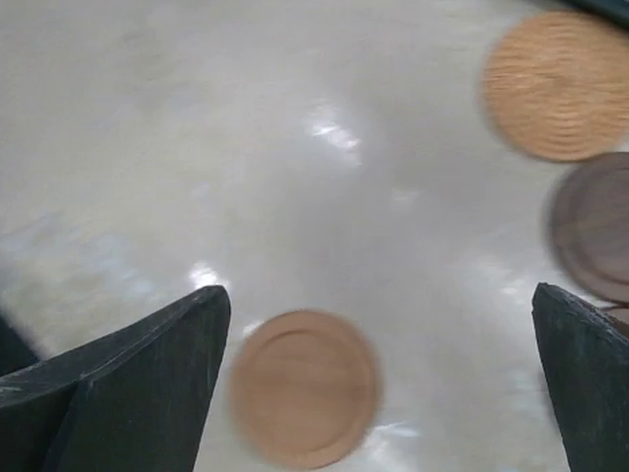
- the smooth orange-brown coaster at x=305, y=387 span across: 9cm
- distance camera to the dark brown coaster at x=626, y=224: 31cm
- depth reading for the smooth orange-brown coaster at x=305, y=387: 31cm
